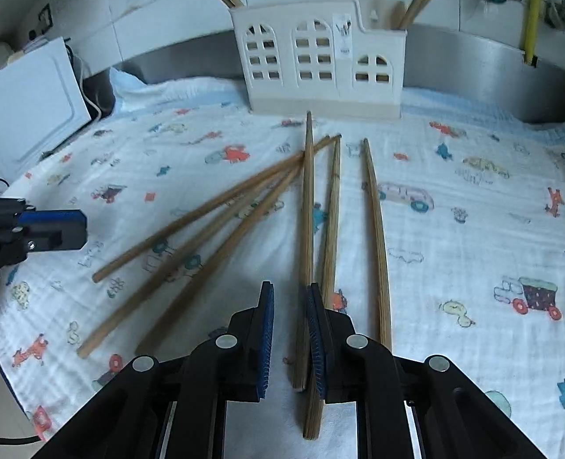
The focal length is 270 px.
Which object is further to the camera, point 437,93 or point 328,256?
point 437,93

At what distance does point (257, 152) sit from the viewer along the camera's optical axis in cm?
25.3

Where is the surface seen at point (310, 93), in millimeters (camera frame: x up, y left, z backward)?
(154, -31, -278)

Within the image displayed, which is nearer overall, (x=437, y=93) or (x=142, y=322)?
(x=142, y=322)

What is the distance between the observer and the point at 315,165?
0.222 metres

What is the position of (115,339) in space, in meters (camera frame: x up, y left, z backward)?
(-0.068, 0.101, -0.132)

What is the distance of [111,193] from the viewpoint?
0.812 ft

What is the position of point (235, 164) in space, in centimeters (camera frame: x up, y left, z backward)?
(6.0, 4.3, -24.2)

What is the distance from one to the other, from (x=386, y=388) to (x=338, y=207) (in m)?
0.139

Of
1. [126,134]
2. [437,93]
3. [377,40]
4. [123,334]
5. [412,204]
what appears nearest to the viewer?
[123,334]

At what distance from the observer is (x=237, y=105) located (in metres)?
0.364

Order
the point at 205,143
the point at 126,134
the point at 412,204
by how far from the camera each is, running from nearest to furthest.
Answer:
the point at 412,204
the point at 205,143
the point at 126,134

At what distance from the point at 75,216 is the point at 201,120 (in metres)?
0.244

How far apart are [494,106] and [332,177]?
333 millimetres

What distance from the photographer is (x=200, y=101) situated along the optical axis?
1.307 ft

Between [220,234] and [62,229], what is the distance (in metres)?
0.110

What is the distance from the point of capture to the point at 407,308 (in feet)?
0.418

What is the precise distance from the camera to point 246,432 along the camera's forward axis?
0.095 meters

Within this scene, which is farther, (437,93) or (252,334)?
(437,93)

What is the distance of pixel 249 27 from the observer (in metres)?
0.240

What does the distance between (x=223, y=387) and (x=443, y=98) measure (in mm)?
418

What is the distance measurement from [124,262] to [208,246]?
70mm

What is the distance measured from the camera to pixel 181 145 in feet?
0.957
